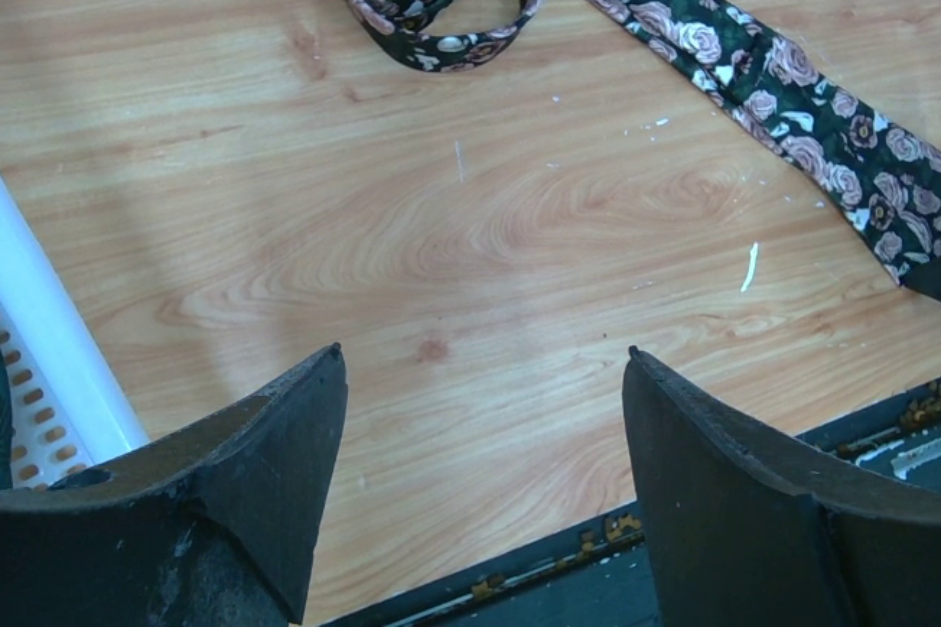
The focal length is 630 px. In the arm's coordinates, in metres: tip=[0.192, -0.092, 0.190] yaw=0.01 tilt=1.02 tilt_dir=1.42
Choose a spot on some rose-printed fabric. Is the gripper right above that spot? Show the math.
Rose-printed fabric: at (918, 201)
Going straight down, the gripper lands at: (391, 354)
Offset right in the picture ≈ 0.358 m
Offset up in the picture ≈ 0.109 m
Picture right, in the arm's axes = (cos(yaw), sin(yaw)) = (cos(0.01), sin(0.01)) = (1.000, 0.010)
Picture up, in the arm's axes = (-sin(yaw), cos(yaw)) = (-0.010, 1.000)
Move = offset right · picture right + offset up · picture up = 0.358 · (1.000, 0.010) + 0.109 · (-0.010, 1.000) = (0.357, 0.113) m
Goal = tip + move = (0.192, -0.092) + (0.357, 0.113) = (0.549, 0.021) m
Distance to move = √(0.357² + 0.113²) = 0.374 m
Lined up (within 0.02 m)? 0.374 ≥ 0.02, so no
